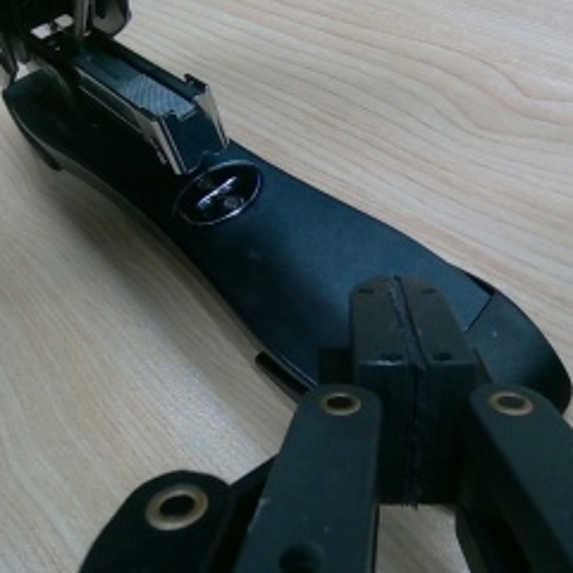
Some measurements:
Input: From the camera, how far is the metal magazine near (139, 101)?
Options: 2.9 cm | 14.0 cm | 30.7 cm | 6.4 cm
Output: 14.0 cm
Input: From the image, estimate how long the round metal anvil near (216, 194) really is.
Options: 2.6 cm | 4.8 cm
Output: 2.6 cm
